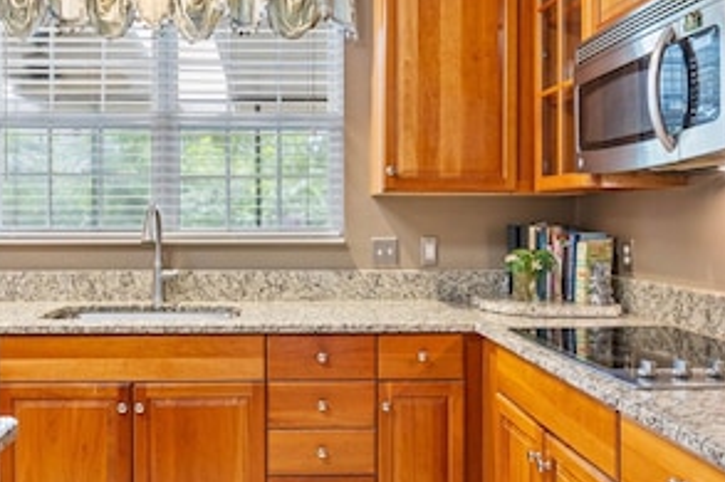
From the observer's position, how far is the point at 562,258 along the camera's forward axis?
10.1 feet

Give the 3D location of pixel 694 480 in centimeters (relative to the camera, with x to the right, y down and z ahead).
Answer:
(55, 40, 140)

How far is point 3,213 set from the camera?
10.6 feet

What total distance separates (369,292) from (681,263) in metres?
1.20

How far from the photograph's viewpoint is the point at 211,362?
2677mm

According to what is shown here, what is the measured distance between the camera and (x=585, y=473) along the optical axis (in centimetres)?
186

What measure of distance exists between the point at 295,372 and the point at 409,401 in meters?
0.40

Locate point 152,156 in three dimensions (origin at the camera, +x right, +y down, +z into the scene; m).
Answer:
(-0.88, -0.35, 3.30)

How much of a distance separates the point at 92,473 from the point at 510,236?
1.85 m

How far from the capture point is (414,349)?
275cm

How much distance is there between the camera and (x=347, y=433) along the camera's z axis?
2741mm

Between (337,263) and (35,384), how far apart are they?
1291 mm

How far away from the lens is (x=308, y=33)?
10.8ft

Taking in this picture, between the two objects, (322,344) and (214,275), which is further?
(214,275)

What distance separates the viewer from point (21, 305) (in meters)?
3.08

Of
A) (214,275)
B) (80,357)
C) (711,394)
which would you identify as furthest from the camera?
(214,275)

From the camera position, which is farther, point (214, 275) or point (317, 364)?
point (214, 275)

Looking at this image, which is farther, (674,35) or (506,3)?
(506,3)

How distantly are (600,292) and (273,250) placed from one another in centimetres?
128

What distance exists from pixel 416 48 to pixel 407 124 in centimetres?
29

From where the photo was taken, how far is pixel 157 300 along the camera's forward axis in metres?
3.17

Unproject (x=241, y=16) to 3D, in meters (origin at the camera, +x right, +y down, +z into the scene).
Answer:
(-0.49, -0.89, 3.17)

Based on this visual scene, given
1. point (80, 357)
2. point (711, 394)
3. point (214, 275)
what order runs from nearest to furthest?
point (711, 394)
point (80, 357)
point (214, 275)
